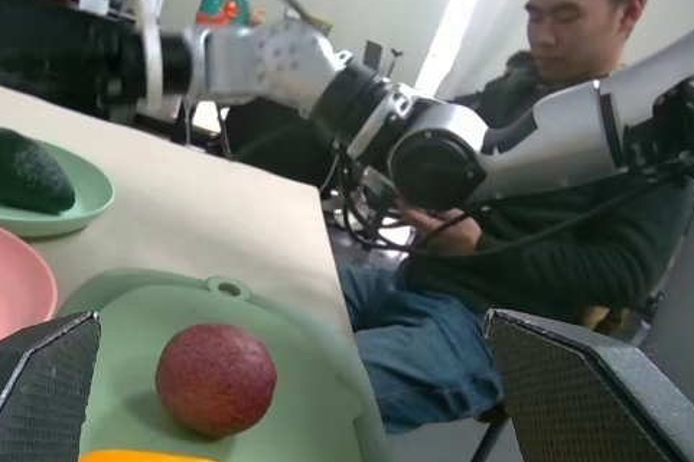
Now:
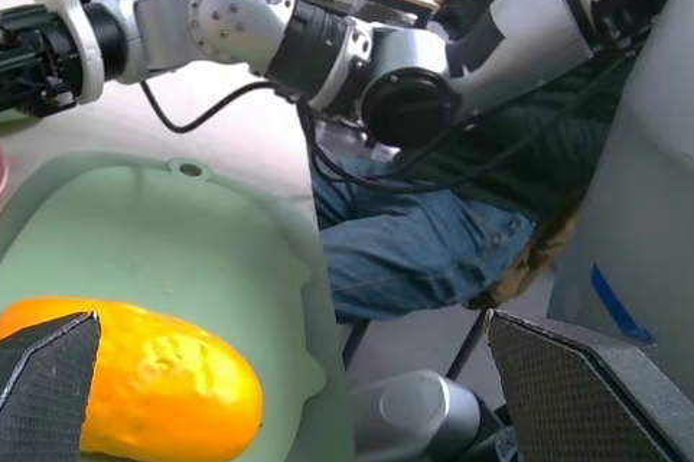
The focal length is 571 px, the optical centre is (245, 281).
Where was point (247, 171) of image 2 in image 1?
[283, 290]
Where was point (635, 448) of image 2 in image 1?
on the gripper
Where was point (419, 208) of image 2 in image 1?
[431, 320]
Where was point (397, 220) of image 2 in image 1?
[410, 331]
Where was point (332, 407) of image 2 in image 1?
out of view
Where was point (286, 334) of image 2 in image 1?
out of view
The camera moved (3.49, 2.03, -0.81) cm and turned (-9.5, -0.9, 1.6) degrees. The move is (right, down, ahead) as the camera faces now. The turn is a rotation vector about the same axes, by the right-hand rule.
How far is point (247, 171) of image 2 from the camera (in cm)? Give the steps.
Match in image 1: (283, 290)
Lens distortion: small
Corrected for the turn = (283, 290) rotated by (9.5, 0.9, -1.6) degrees = (291, 193)
Shift in x = 291 - 247 = 44 px
Pixels from centre = 291 - 245 = 46 px
Depth = (focal length * move right - pixels from centre * move ahead) / shift = (571 * 3.49 - 46 * (-0.81)) / 44 = (1992.79 - (-37.26)) / 44 = 2030.05 / 44 = 46.1 cm
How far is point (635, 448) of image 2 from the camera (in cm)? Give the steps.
Match in image 1: it moves with the camera, so can't triangulate
Depth by eye: about 6.5 cm
